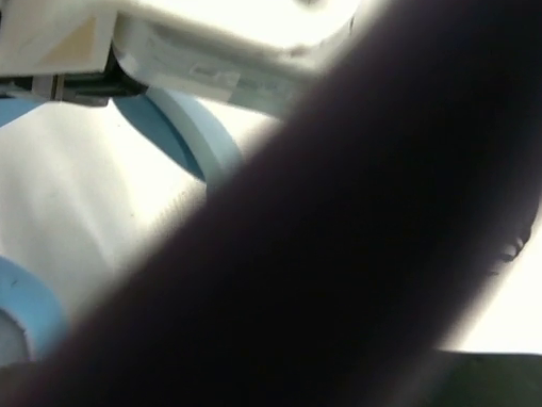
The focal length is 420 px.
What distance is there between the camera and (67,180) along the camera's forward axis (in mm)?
342

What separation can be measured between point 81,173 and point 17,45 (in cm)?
29.6

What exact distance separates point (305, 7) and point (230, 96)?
0.064 feet

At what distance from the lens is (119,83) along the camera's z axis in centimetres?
9.6

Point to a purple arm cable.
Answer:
(347, 253)

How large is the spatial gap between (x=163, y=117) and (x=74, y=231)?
23.2 centimetres

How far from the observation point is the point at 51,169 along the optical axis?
0.338m

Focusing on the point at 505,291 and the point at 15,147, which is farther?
the point at 505,291

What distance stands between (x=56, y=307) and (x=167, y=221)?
145 mm

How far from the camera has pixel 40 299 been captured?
22.6cm

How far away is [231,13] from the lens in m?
0.056

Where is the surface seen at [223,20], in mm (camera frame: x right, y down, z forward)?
(-6, -24, 57)

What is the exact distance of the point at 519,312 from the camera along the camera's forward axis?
53.1 centimetres

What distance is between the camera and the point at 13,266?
0.726 ft

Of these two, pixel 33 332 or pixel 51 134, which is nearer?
pixel 33 332

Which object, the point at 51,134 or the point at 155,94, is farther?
the point at 51,134

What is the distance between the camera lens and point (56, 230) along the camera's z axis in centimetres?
33.8

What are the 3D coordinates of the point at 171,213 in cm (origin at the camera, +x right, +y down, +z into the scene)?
(-8.6, 0.9, 37.1)
